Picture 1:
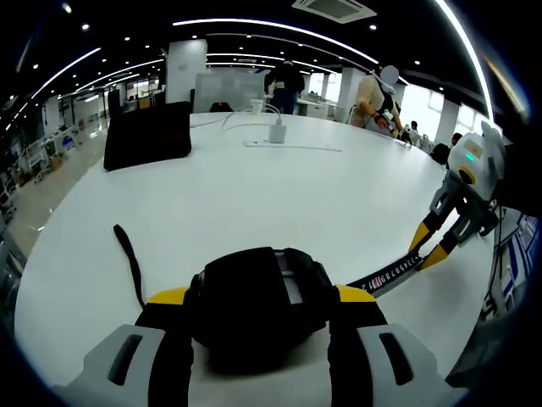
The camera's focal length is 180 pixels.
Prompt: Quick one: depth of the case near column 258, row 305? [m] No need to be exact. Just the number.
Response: 0.07

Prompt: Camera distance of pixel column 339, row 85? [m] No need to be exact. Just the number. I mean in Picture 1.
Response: 4.84

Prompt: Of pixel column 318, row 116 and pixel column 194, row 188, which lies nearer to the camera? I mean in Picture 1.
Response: pixel column 194, row 188

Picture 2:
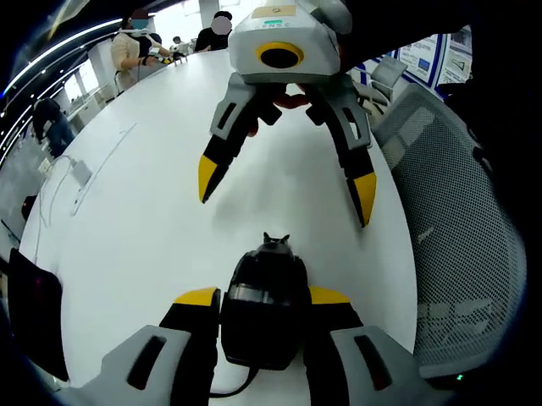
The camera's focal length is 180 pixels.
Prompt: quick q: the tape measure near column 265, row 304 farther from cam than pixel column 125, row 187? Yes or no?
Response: No.

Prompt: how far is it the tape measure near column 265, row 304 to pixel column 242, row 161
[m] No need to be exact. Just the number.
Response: 0.21

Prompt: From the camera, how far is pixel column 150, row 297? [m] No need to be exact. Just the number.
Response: 0.15

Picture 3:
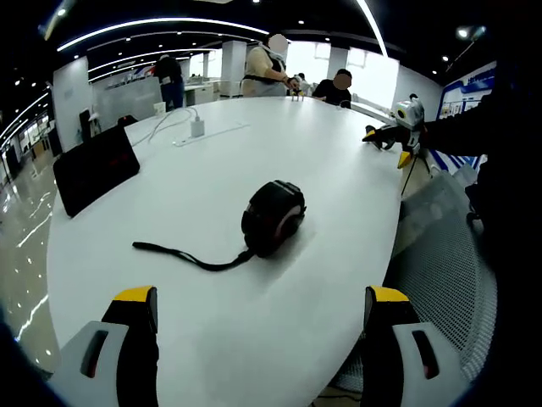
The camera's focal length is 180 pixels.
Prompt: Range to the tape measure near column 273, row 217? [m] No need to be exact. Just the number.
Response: 0.19

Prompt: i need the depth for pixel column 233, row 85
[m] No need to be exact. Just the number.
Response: 4.82

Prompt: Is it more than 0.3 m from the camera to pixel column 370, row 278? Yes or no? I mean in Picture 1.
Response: No.

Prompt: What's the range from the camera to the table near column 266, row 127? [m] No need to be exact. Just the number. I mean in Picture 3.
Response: 0.66

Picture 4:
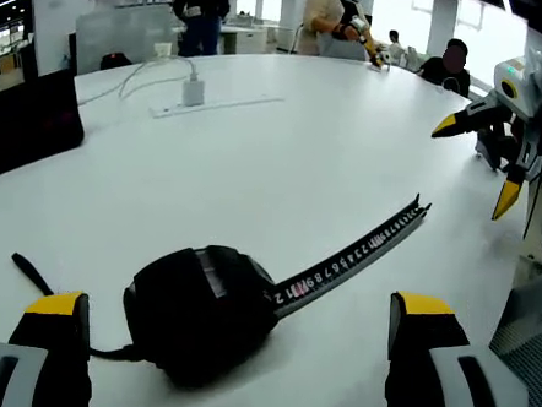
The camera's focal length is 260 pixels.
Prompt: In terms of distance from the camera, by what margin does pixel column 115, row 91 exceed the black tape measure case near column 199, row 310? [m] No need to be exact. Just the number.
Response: 0.47

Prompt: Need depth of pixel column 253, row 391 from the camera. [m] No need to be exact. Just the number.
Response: 0.15

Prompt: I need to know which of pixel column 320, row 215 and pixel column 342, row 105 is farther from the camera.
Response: pixel column 342, row 105

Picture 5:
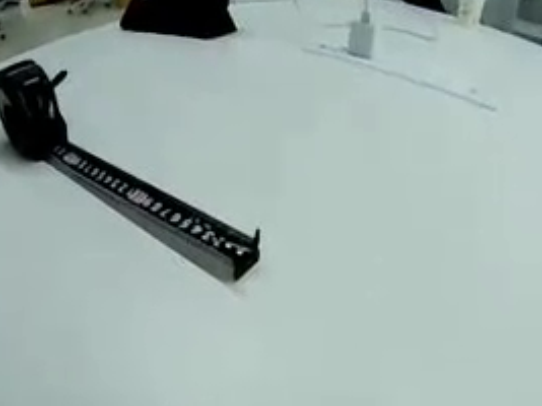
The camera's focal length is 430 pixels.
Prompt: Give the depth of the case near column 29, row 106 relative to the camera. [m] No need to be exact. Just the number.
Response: 0.34

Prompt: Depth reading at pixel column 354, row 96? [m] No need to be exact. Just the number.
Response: 0.45

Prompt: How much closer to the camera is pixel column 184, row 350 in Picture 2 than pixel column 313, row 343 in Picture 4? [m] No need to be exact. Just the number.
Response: 0.14

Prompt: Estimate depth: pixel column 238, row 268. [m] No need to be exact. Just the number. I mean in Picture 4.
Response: 0.13

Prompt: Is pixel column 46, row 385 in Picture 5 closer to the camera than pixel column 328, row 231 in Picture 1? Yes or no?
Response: Yes.

